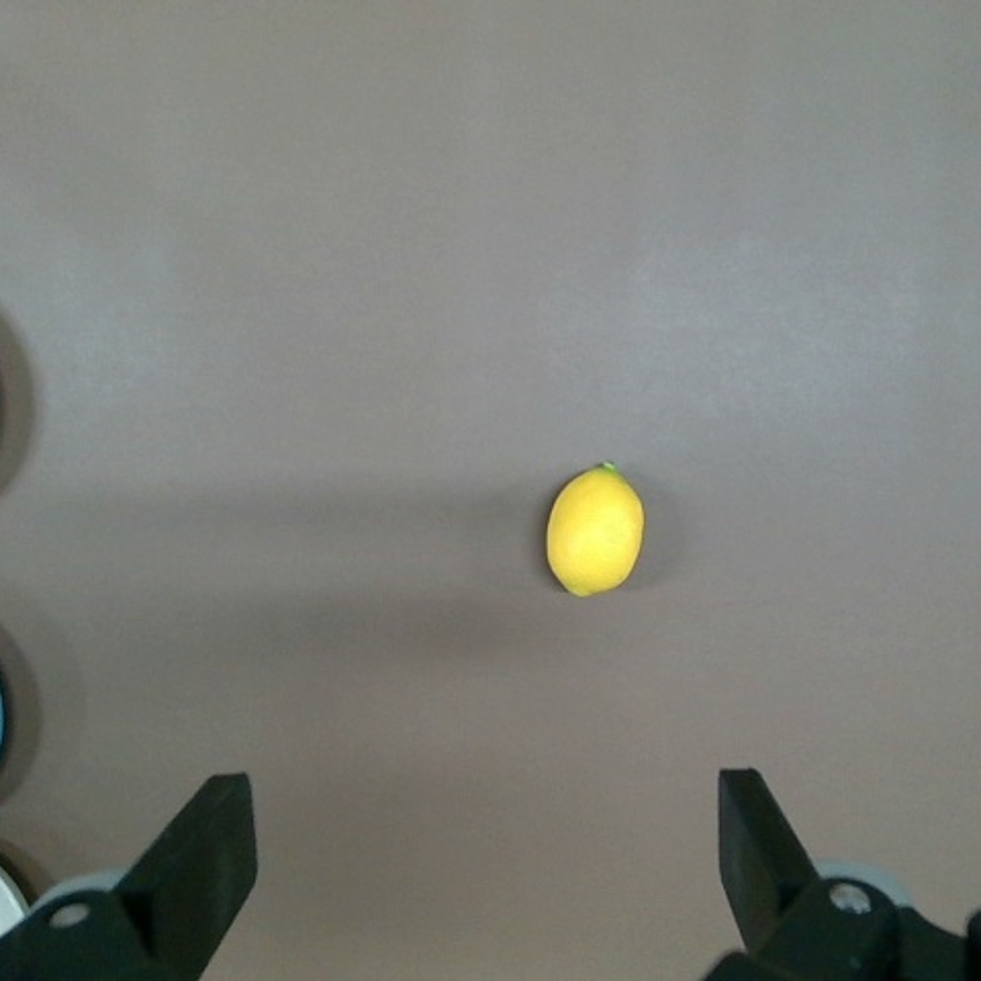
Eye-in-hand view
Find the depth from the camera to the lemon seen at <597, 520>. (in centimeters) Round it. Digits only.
52

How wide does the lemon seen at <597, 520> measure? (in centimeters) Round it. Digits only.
7

